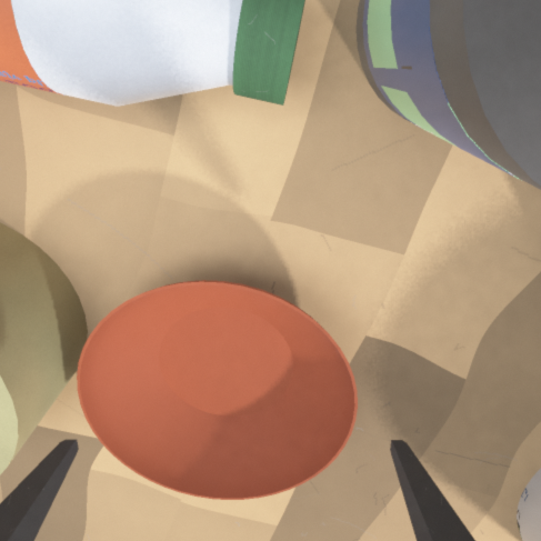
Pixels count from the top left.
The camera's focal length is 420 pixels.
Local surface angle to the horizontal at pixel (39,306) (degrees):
90°
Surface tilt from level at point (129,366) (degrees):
39°
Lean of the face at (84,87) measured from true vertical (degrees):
36°
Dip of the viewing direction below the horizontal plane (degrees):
63°
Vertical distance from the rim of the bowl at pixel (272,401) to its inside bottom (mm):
22 millimetres
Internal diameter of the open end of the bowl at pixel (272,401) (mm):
99 millimetres
